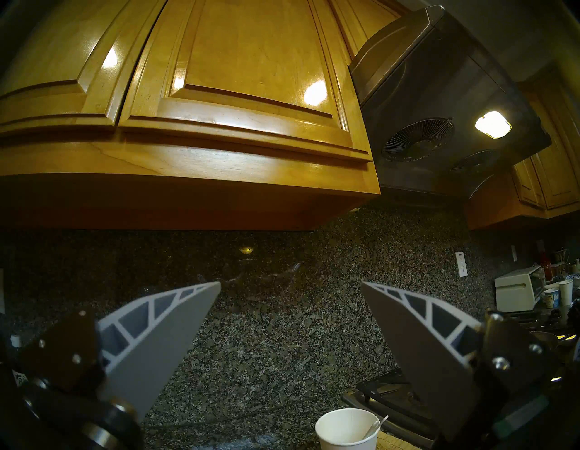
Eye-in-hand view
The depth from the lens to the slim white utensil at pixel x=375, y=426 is 24.4 centimetres.
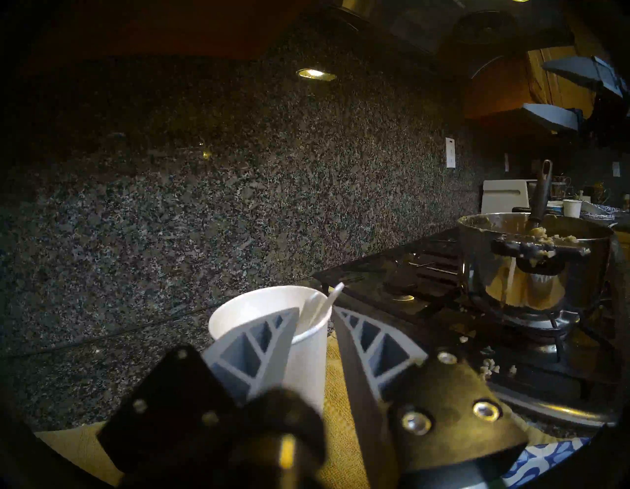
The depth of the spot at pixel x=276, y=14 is 28.8 centimetres.
